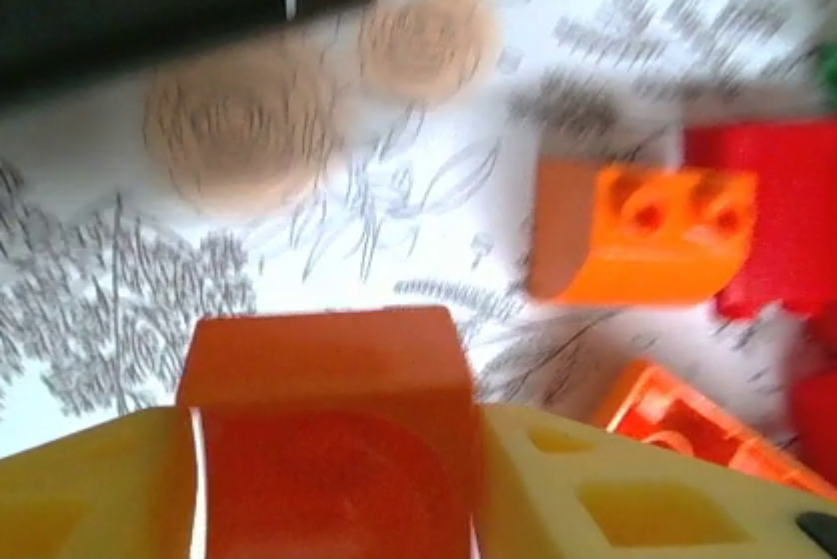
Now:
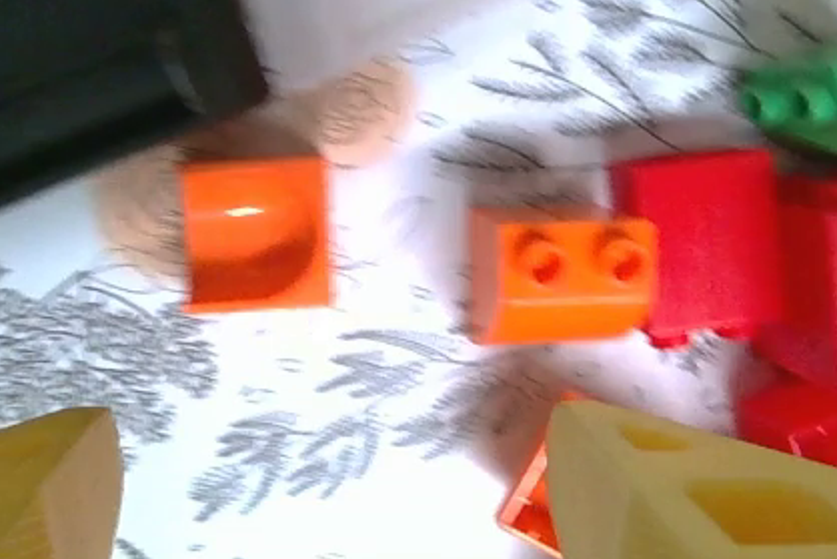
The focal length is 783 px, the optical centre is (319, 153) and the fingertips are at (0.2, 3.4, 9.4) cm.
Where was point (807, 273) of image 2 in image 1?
out of view
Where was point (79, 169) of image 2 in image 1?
[143, 62]
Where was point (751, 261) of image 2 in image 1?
[826, 236]
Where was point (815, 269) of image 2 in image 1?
out of view
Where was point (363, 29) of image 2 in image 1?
out of view
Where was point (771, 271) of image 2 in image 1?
out of view
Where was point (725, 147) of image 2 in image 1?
[800, 119]
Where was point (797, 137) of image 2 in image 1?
out of view
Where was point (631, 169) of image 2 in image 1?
[715, 131]
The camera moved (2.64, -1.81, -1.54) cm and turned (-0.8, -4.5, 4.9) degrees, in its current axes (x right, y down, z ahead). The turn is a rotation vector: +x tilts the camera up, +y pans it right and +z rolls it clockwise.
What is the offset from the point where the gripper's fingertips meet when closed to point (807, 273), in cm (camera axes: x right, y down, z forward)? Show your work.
Same point in image 1: out of view, so can't triangulate
Depth ≈ 16.2 cm
Right of the camera = (x - centre x) × depth / focal length = (807 - 319) × 16.2 / 783 = 10.1 cm
Down from the camera = (y - centre y) × depth / focal length = (273 - 153) × 16.2 / 783 = 2.5 cm
Offset = (right, down, depth) - fingertips = (10.1, 2.5, 16.2) - (0.2, 3.4, 9.4) = (9.9, -0.9, 6.8) cm
Between the fingers? no
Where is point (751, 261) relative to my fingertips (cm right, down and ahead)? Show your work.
Same point in image 1: (826, 236)
Lens distortion: small
With the camera's turn undone = (826, 236) rotated by (0.8, 4.5, -4.9) degrees = (923, 181)
Disparity in x = 923 - 751 = 172 px
Pixels from centre = 923 - 319 = 604 px
Depth = (focal length × move right - pixels from centre × move ahead) / disparity = (783 × 2.64 - 604 × (-1.54)) / 172 = (2067.12 - (-930.16)) / 172 = 2997.28 / 172 = 17.4 cm
Right of the camera = (x - centre x) × depth / focal length = (751 - 319) × 17.4 / 783 = 9.6 cm
Down from the camera = (y - centre y) × depth / focal length = (261 - 153) × 17.4 / 783 = 2.4 cm
Offset = (right, down, depth) - fingertips = (9.6, 2.4, 17.4) - (0.2, 3.4, 9.4) = (9.4, -1.0, 8.0) cm
Between the fingers? no
